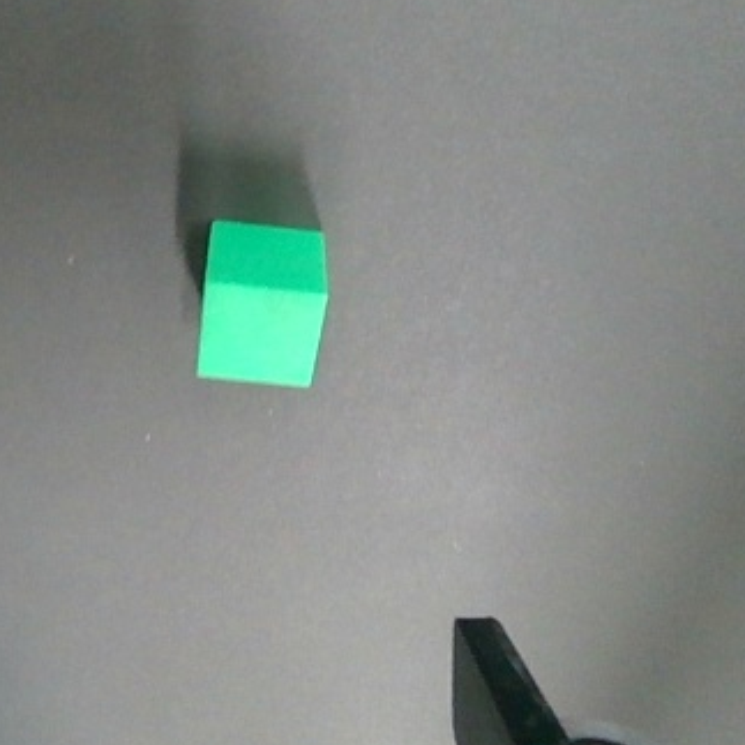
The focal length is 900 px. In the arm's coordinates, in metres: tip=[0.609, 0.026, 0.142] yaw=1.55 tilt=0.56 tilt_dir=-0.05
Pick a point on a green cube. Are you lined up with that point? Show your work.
Green cube: pixel (261, 273)
Spot straight below the gripper: (219, 313)
Offset right in the picture ≈ 0.013 m
Offset up in the picture ≈ 0.009 m
Picture right, in the arm's axes = (cos(yaw), sin(yaw)) = (cos(1.55), sin(1.55)) = (0.021, 1.000)
Picture up, in the arm's axes = (-sin(yaw), cos(yaw)) = (-1.000, 0.021)
Move = offset right × picture right + offset up × picture up = 0.013 × (0.021, 1.000) + 0.009 × (-1.000, 0.021) = (-0.009, 0.013) m
New position = tip + move = (0.609, 0.026) + (-0.009, 0.013) = (0.600, 0.039) m
Length of the move = √((-0.009)² + 0.013²) = 0.016 m
Lined up (within 0.02 m)? 0.016 < 0.02, so yes
